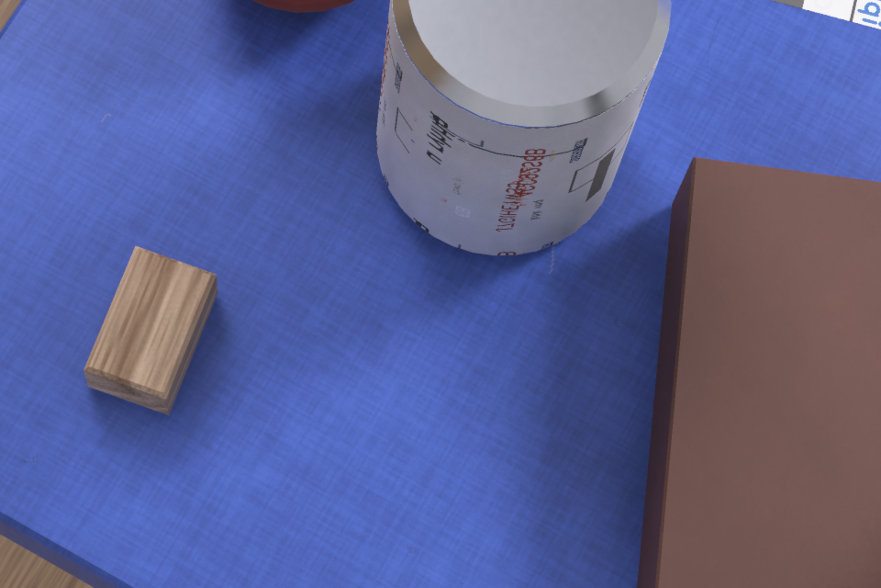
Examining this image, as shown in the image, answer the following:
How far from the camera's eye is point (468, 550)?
0.678m

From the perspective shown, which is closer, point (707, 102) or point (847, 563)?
point (847, 563)

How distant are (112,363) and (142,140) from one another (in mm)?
79

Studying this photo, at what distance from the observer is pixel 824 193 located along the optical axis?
26.62 inches

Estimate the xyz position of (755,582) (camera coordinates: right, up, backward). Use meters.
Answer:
(0.086, -0.078, -0.639)

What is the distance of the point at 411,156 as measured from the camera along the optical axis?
0.662 metres

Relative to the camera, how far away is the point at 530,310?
702 mm

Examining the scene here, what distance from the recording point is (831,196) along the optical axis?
67.6cm

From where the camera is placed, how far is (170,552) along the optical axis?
0.672 m

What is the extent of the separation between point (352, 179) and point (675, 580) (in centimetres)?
16.2

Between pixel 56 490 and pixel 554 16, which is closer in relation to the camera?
pixel 554 16

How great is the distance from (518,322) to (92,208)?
0.434ft

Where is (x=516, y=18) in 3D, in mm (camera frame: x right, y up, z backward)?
(20, 72, -611)

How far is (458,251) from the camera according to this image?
0.706 m

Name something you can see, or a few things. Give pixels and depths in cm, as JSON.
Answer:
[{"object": "can", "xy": [511, 113], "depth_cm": 60.4}]

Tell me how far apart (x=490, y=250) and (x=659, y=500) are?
0.313ft

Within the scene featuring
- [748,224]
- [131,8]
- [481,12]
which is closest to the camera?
[481,12]

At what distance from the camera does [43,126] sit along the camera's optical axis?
27.97 inches
